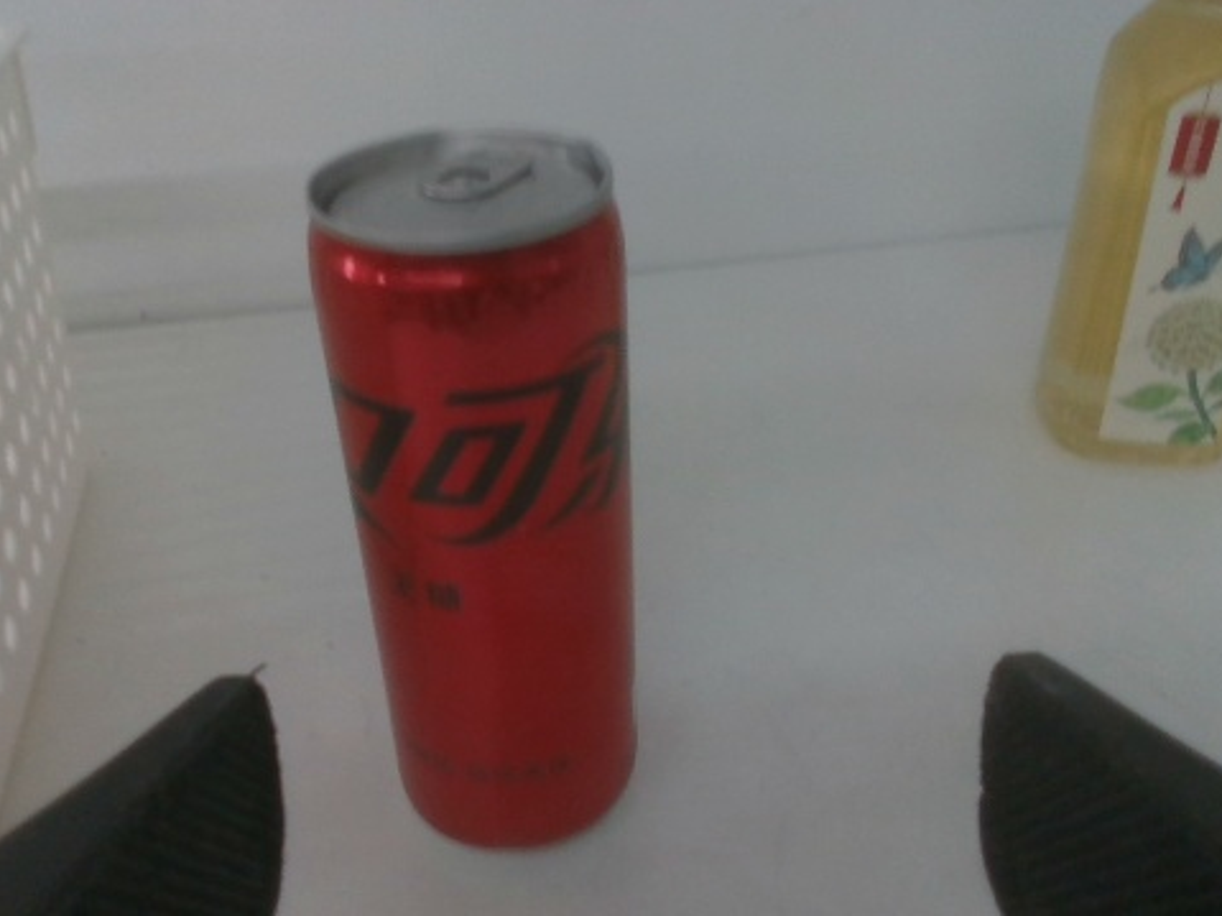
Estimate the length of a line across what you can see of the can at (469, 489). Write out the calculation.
True size: about 5.1 cm
Edges: (352, 498), (629, 479)
Size in pixels = sqrt((629 - 352)^2 + (498 - 479)^2) = 278 px
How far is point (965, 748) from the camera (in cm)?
27.9
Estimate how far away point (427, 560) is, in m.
0.20
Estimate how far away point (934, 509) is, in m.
0.36
